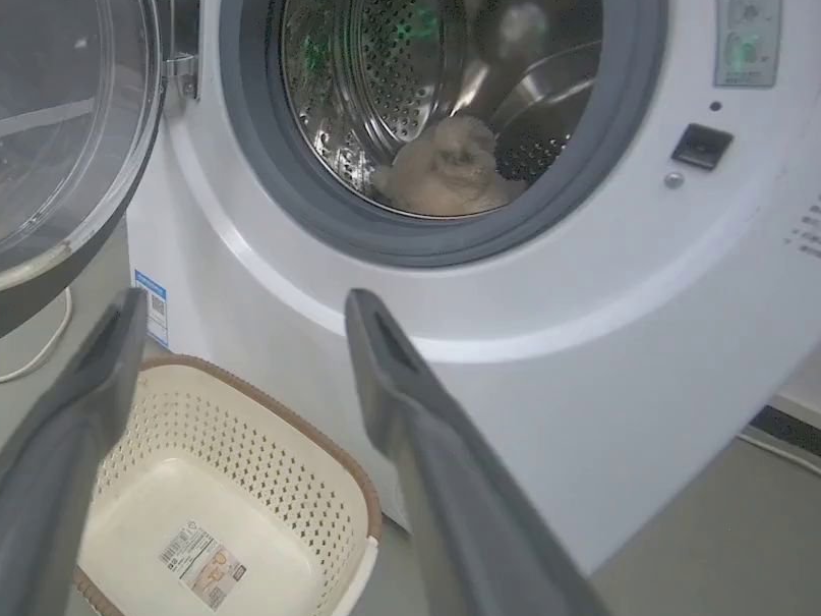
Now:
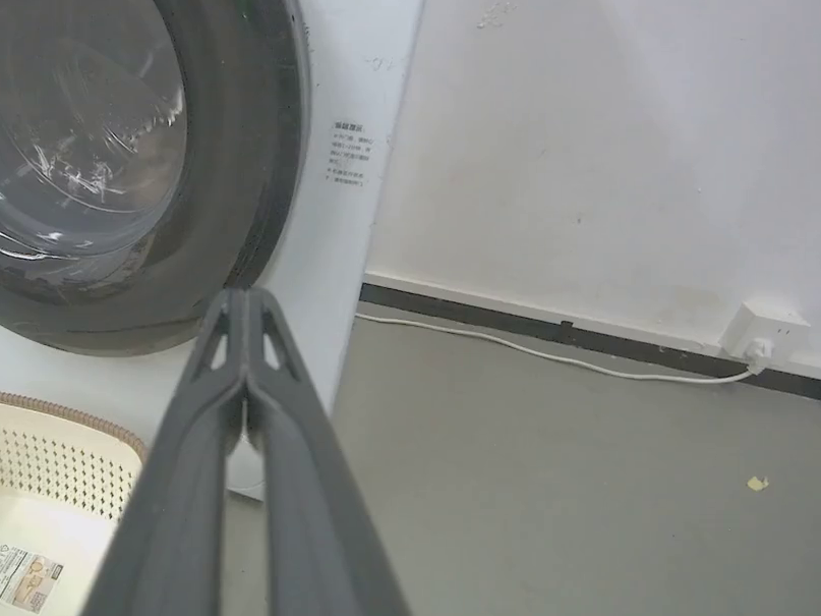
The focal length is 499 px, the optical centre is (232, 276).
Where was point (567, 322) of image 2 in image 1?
out of view
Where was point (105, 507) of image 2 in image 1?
[302, 526]
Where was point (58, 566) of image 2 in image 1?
[241, 567]
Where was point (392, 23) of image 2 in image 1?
out of view
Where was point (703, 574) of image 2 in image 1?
out of view
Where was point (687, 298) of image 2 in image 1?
out of view
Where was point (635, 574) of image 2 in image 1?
out of view
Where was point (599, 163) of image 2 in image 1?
out of view
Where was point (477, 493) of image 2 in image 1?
out of view
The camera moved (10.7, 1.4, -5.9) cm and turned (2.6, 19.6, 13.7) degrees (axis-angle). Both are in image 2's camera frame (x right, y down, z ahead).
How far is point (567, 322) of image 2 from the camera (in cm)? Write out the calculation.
Match in image 1: out of view, so can't triangulate
Depth by eye ≈ 90.1 cm
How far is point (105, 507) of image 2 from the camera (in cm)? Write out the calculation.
Match in image 1: (302, 526)
Lens distortion: small
With the camera's turn undone = (302, 526) rotated by (-2.6, -19.6, -13.7) degrees = (192, 549)
Parallax in x = 192 - 105 = 87 px
Pixels from centre = 192 - 232 = -40 px
Depth = (focal length × move right - pixels from centre × move ahead) / parallax = (499 × 10.7 - (-40) × (-5.9)) / 87 = (5339.3 - 236) / 87 = 5103.3 / 87 = 58.7 cm
